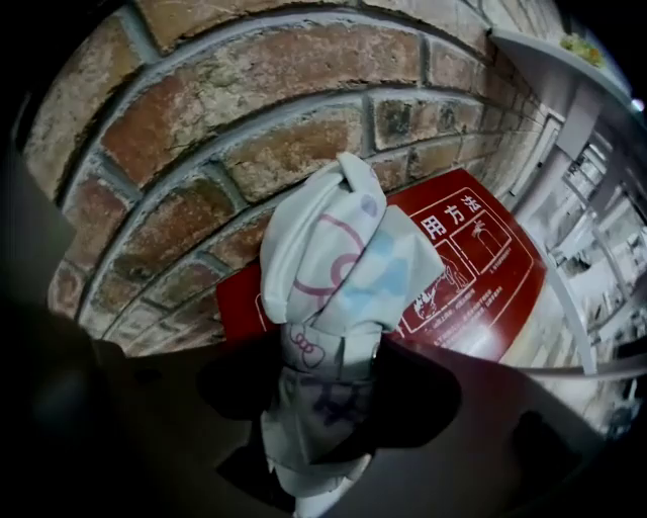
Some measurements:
i need the depth for the spot at pixel (354, 255)
Answer in a sentence. -> The spot at pixel (354, 255) sits about 66 millimetres away.
i need the depth for the spot at pixel (389, 293)
Answer in a sentence. -> The spot at pixel (389, 293) sits about 68 millimetres away.
i need the depth for the folded umbrella at (340, 273)
Answer in a sentence. -> The folded umbrella at (340, 273) sits about 65 millimetres away.
i need the depth for the spot at pixel (287, 245)
Answer in a sentence. -> The spot at pixel (287, 245) sits about 70 millimetres away.
i need the depth for the spot at pixel (187, 307)
Answer in a sentence. -> The spot at pixel (187, 307) sits about 161 millimetres away.
i need the depth for the spot at pixel (265, 229)
Answer in a sentence. -> The spot at pixel (265, 229) sits about 138 millimetres away.
